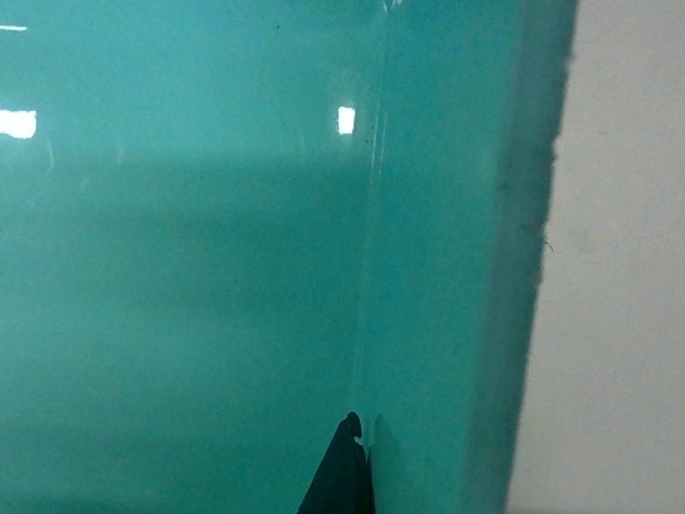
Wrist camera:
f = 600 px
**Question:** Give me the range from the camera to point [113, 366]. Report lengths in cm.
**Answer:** About 14.3 cm from the camera.

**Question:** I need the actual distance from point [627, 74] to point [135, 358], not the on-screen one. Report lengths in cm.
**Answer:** Looks like 13.1 cm.

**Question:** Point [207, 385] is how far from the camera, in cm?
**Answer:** Roughly 14.2 cm from the viewpoint.

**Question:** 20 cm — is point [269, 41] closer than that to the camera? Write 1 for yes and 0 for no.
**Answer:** 1

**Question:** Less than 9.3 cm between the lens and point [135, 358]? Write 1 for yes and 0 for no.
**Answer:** 0

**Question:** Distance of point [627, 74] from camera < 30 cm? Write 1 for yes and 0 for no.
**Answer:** 1

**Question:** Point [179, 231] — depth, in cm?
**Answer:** 14.0 cm from the camera.

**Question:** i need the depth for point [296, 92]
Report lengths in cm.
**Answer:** Looks like 13.6 cm.

